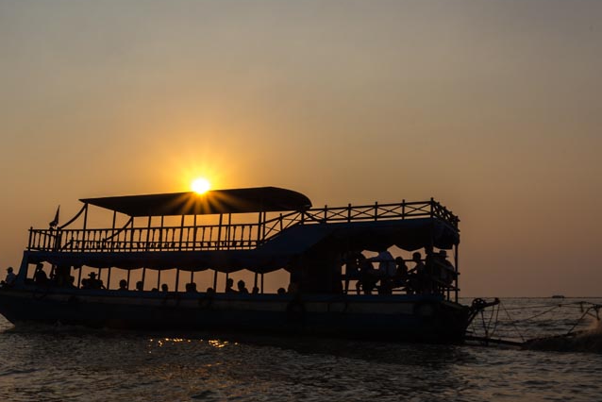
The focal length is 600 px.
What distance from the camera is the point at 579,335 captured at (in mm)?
23940

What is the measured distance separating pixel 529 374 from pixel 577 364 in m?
3.19

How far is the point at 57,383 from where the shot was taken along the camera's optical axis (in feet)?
43.9

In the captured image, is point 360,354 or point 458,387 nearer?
point 458,387

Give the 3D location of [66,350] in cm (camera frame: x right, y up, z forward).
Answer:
(-787, -503, 2009)

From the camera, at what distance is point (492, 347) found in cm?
2346

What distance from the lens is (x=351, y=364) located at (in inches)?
643

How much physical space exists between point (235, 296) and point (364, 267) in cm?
583

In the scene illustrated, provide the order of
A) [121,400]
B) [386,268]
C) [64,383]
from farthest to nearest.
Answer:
1. [386,268]
2. [64,383]
3. [121,400]

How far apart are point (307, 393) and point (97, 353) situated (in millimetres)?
9577

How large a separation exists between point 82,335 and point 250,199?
9.24 m

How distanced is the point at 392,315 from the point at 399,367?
6.45 metres

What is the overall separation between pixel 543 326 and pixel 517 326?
17.3 ft

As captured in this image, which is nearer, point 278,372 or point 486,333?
point 278,372

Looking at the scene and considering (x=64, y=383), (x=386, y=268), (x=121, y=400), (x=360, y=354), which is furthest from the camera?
(x=386, y=268)

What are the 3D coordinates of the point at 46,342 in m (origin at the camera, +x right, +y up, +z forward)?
(-9.81, -5.46, 23.09)

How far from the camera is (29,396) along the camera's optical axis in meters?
11.9

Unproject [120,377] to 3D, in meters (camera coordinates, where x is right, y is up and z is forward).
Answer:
(-4.20, -4.13, 13.92)

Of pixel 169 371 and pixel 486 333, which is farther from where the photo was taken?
pixel 486 333

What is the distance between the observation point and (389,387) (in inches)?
504

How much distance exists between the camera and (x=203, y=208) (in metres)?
29.6

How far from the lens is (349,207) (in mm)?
24535

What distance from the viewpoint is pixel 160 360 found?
1693cm
